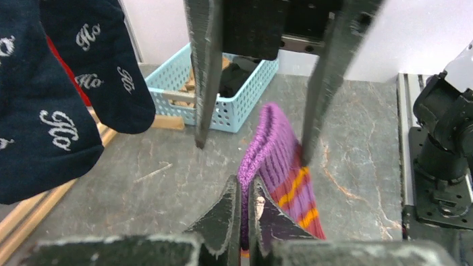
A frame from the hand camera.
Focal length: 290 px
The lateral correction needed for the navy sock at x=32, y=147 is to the left.
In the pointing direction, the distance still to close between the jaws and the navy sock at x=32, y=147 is 0.04 metres.
